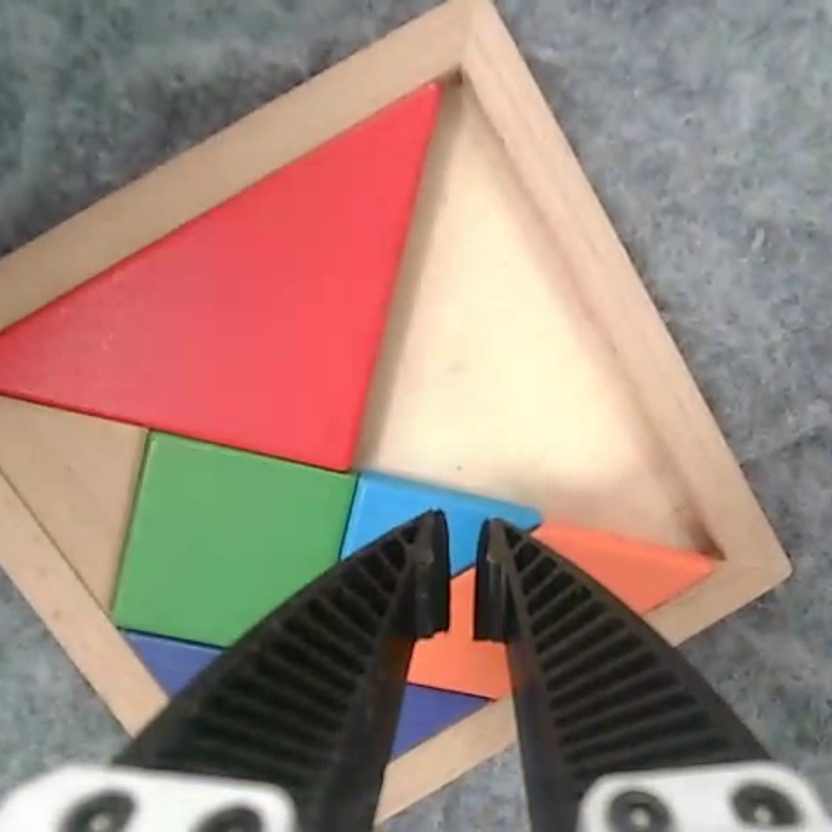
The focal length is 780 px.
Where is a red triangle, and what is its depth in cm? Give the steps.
Position in the image: (234, 333)
Edge pixels: (187, 225), (327, 466)
Apparent span = √((327 − 187)² + (466 − 225)²) = 279 px
Actual span ≈ 4.7 cm
Depth = focal length × actual span / apparent span = 780 × 4.7 / 279 = 13.1 cm
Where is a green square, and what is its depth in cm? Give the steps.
Position in the image: (234, 529)
Edge pixels: (212, 643), (253, 455)
Apparent span = √((253 − 212)² + (643 − 455)²) = 192 px
Actual span ≈ 3.5 cm
Depth = focal length × actual span / apparent span = 780 × 3.5 / 192 = 14.2 cm
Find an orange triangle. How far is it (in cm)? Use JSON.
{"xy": [642, 572], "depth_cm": 14.9}
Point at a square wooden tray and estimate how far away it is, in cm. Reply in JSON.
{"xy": [512, 224], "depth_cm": 14.5}
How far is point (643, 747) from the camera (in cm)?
8.3
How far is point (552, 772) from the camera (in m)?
0.082
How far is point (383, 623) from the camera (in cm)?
10.1
